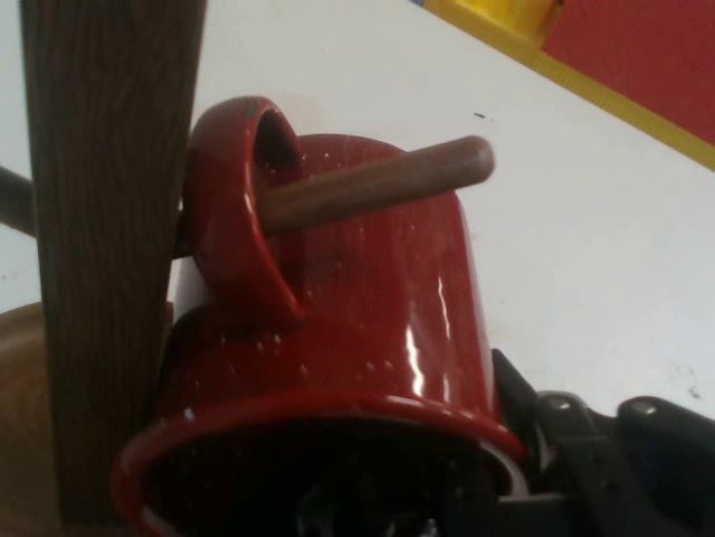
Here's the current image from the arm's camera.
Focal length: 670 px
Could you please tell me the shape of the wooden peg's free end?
Rounded
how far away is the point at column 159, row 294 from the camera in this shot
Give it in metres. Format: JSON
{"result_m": 0.130}
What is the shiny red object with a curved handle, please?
It is a red mug.
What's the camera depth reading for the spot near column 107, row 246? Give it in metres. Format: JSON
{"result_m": 0.118}
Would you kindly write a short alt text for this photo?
A red mug hangs by its handle from a wooden peg above a white surface.
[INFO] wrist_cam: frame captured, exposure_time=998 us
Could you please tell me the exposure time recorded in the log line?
The recorded exposure time is 998 us.
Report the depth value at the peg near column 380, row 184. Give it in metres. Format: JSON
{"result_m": 0.125}
